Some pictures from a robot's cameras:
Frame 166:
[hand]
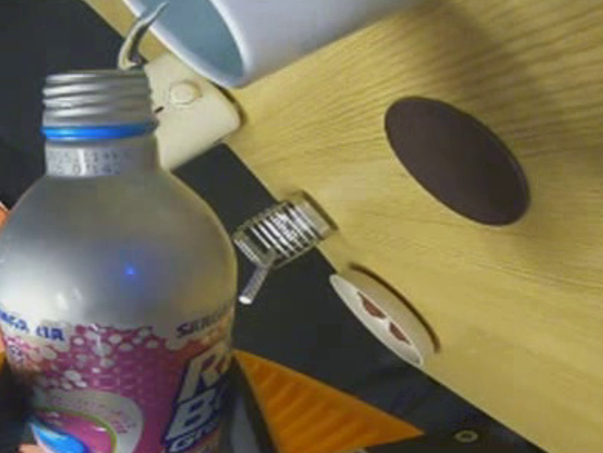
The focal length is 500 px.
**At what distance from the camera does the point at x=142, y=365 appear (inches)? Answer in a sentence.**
It's 4.1 inches away.

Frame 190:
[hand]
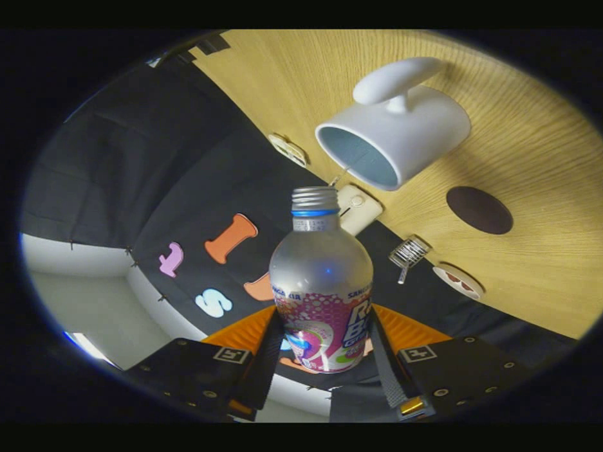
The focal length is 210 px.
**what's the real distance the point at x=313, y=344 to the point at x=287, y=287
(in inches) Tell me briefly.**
1.9 inches or so.

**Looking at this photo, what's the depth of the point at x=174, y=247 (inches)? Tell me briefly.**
31.4 inches, roughly.

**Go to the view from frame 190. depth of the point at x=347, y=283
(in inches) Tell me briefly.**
Depth: 3.9 inches.

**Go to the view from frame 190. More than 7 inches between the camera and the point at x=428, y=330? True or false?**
False

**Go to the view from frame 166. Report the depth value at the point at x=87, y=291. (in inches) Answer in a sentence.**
The camera is 3.7 inches from the point at x=87, y=291.

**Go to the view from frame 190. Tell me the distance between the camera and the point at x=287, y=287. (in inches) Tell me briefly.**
About 4.1 inches from the camera.

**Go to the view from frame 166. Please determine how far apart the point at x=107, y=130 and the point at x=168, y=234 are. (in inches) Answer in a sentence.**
It comes to 1.1 inches.

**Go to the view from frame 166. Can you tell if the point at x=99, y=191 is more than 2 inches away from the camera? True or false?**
True

